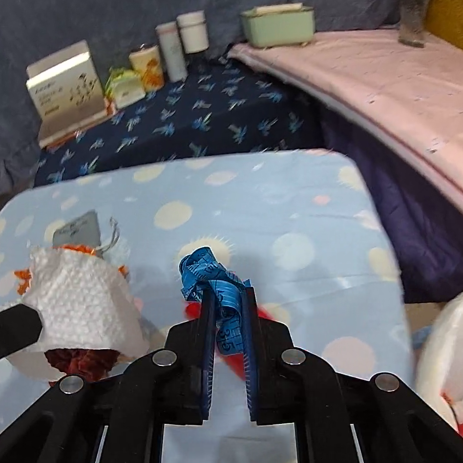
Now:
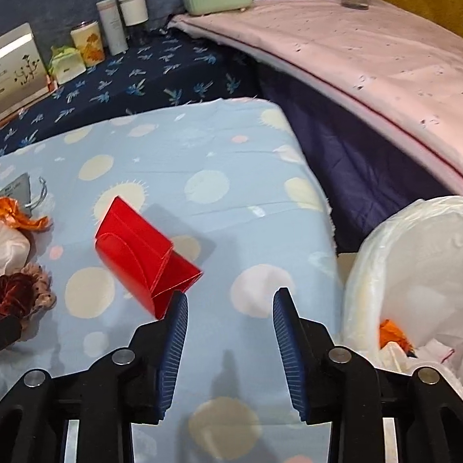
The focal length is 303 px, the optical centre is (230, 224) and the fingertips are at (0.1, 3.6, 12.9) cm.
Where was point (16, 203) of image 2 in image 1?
[93, 252]
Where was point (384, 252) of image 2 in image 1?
[454, 331]
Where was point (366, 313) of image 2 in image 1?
[434, 385]
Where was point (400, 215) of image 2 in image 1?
out of view
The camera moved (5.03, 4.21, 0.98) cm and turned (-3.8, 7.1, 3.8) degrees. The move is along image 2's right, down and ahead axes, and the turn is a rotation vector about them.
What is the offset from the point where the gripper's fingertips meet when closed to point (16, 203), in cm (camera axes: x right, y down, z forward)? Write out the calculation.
In image 1: (93, 252)
Lens distortion: too large to triangulate
Estimated depth ≈ 25.4 cm
Right of the camera ≈ -22.0 cm
Down from the camera ≈ -2.2 cm
Offset = (right, down, depth) − fingertips = (-22.0, -2.2, 25.4) − (0.1, 3.6, 12.9) = (-22.1, -5.8, 12.5) cm
If I closed now, would that point be between the fingertips? no
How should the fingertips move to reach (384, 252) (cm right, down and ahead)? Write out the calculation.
In image 1: (454, 331)
Lens distortion: too large to triangulate
Estimated depth ≈ 20.0 cm
Right of the camera ≈ 11.3 cm
Down from the camera ≈ 2.0 cm
Offset = (right, down, depth) − fingertips = (11.3, 2.0, 20.0) − (0.1, 3.6, 12.9) = (11.2, -1.6, 7.1) cm
If I closed now, would that point be between the fingertips? no
